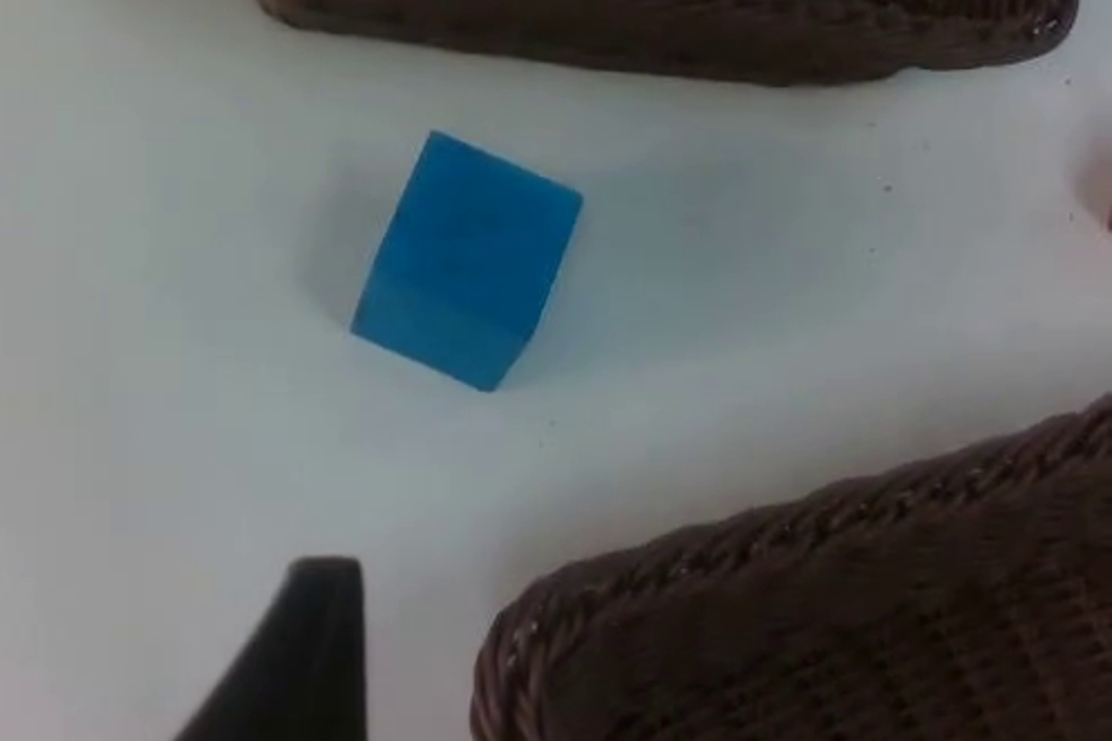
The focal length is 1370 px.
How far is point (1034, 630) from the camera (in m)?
0.41
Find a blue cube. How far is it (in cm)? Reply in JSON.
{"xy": [473, 249], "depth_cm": 38.5}
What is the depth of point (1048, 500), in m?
0.39
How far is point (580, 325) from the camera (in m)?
0.43
